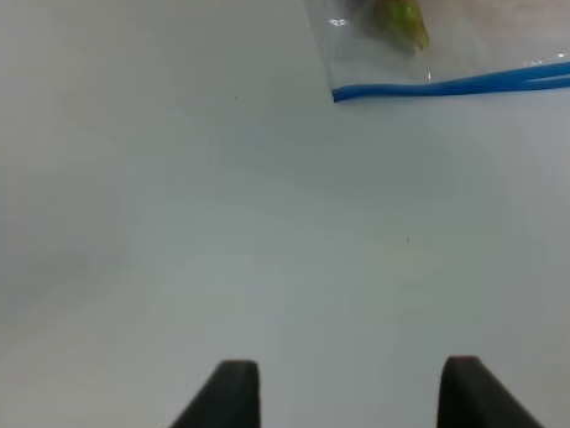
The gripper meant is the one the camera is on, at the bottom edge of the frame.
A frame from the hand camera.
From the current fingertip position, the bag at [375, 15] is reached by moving 2.7cm right, 1.4cm up and 39.0cm forward.
